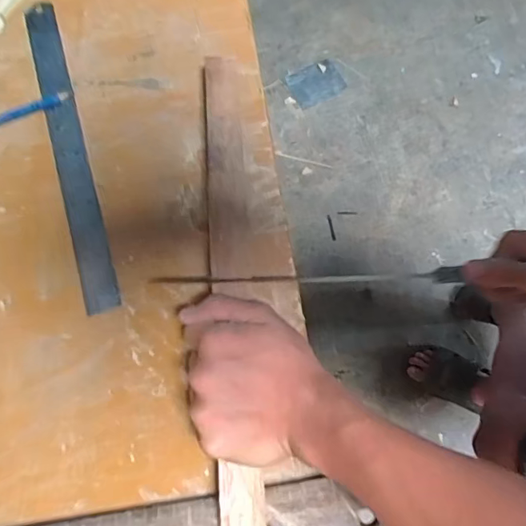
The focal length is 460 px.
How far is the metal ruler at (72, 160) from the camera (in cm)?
41.3
